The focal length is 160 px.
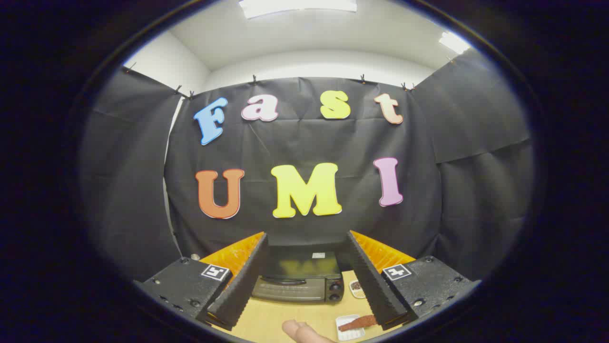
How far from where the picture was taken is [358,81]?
3.073 ft

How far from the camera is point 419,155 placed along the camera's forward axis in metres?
0.820

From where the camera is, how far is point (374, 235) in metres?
0.727

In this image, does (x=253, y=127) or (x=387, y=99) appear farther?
(x=387, y=99)

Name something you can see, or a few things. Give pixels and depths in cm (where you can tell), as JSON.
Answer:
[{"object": "small white plate", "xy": [348, 335]}, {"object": "black toaster oven", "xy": [299, 281], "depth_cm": 35.5}, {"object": "wooden table", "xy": [276, 319]}, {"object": "small white dish", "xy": [356, 287], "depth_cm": 46.6}]

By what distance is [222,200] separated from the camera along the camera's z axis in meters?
0.726

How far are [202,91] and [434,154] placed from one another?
1.924m

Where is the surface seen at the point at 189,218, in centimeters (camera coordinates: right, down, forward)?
(-69.7, 27.4, 68.3)

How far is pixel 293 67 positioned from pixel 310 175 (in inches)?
40.51

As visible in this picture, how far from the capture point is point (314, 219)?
734 mm

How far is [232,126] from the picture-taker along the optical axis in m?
0.812

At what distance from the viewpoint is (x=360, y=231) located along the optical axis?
72.3cm

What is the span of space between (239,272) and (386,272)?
0.087 m

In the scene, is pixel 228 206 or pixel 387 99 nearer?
pixel 228 206

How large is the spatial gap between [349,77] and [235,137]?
99.1 cm

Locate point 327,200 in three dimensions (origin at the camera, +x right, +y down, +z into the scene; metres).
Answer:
(0.095, 0.126, 0.757)

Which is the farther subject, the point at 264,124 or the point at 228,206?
the point at 264,124

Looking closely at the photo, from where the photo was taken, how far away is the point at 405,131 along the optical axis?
84.8cm
